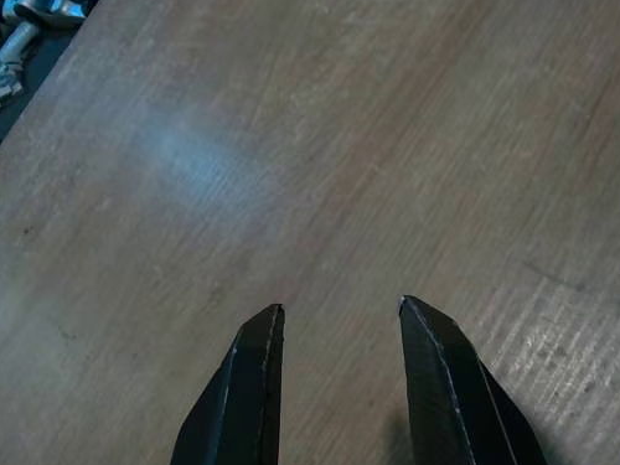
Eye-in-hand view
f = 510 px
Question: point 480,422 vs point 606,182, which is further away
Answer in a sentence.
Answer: Of point 480,422 and point 606,182, the one farther from the camera is point 606,182.

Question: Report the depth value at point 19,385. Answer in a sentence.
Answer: Relative to the camera, point 19,385 sits at a depth of 273 mm.

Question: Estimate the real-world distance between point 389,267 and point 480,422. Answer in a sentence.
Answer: The straight-line distance between point 389,267 and point 480,422 is 119 mm.

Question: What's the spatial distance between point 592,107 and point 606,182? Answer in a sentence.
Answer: Taking depth into account, point 592,107 and point 606,182 are 31 mm apart.

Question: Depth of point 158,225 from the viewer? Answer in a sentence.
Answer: Along the camera's viewing axis, point 158,225 is 273 mm out.

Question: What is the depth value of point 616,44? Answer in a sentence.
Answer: The distance between the lens and point 616,44 is 180 mm.

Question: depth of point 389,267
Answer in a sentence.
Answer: The estimated depth of point 389,267 from the camera is 188 mm.

